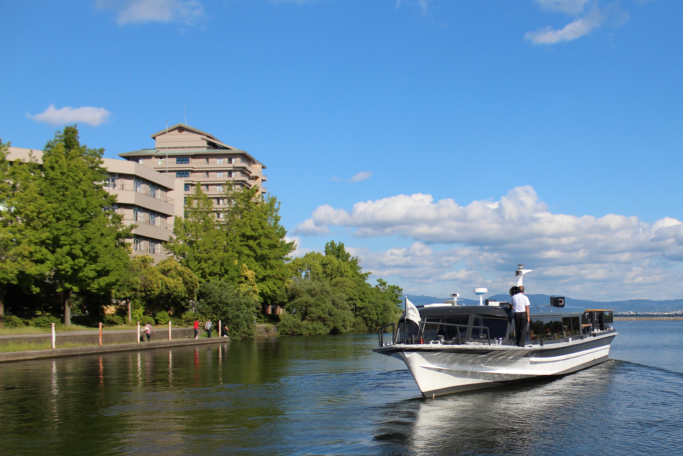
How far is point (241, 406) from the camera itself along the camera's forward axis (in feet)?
53.5

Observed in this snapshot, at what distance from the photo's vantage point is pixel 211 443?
11.9 meters

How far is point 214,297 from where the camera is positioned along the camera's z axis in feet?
175

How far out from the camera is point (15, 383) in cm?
2033

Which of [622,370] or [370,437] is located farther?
[622,370]

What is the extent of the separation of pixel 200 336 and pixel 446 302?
33.3m

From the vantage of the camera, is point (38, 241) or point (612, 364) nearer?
point (612, 364)

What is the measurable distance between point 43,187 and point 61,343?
13728mm

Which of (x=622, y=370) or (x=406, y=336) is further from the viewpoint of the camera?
(x=622, y=370)

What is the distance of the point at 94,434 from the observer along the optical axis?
500 inches

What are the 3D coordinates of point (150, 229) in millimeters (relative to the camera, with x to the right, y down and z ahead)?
(-22553, 128, 70580)

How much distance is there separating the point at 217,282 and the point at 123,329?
11.0 metres

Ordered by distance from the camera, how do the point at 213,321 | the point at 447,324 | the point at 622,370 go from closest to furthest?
1. the point at 447,324
2. the point at 622,370
3. the point at 213,321

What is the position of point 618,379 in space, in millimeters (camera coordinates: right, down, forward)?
(10934, 5951, 23536)

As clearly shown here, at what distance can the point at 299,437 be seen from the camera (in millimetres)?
12460

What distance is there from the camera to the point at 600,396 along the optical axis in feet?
61.1

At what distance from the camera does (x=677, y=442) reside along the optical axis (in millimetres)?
12352

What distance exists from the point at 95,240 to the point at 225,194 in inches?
1119

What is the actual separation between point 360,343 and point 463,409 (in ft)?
105

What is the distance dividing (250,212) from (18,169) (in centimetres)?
3068

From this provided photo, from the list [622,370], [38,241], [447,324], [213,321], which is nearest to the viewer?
[447,324]

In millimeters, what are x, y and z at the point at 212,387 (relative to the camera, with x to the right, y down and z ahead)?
(-4327, 5347, 20095)

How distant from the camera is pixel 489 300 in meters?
21.6
